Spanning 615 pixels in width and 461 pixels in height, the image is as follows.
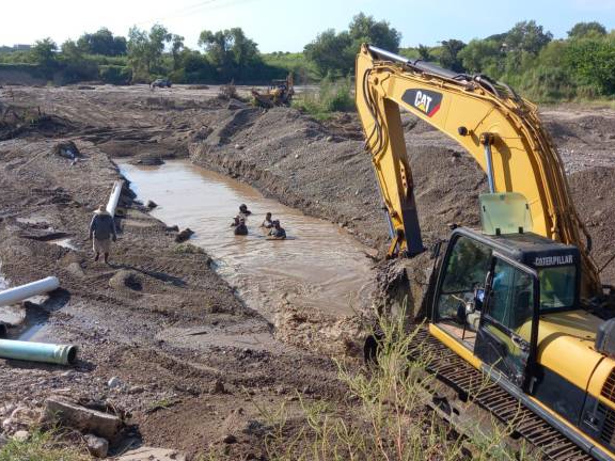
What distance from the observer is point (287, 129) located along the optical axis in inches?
935

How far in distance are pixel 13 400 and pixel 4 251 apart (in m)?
6.75

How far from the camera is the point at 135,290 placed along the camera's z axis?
1069 centimetres

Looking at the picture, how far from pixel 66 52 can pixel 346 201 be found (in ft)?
196

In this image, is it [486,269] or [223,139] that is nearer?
[486,269]

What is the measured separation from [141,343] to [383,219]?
8.06m

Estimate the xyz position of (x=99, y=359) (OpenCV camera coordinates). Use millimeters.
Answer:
(-2655, 1645, 7929)

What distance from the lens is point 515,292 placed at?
17.5ft

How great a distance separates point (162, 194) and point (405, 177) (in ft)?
40.1

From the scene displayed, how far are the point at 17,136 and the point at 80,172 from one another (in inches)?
329

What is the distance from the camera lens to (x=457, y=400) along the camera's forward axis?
6.04 meters

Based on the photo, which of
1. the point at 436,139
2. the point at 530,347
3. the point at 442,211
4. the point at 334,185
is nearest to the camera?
the point at 530,347

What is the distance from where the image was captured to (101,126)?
31.7 metres

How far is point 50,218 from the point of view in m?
15.1

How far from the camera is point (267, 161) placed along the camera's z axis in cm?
2181

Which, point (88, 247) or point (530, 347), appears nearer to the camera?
point (530, 347)

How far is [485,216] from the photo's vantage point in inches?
236

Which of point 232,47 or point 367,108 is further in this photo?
point 232,47

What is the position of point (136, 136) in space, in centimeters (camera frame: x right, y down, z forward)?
(-820, -452, 2974)

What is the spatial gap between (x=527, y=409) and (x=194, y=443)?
2.93 meters

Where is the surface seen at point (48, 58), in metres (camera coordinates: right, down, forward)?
(-27.03, -18.00, 64.55)

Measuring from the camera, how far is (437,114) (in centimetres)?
830

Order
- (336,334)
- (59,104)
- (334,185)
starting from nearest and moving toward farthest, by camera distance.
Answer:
(336,334)
(334,185)
(59,104)
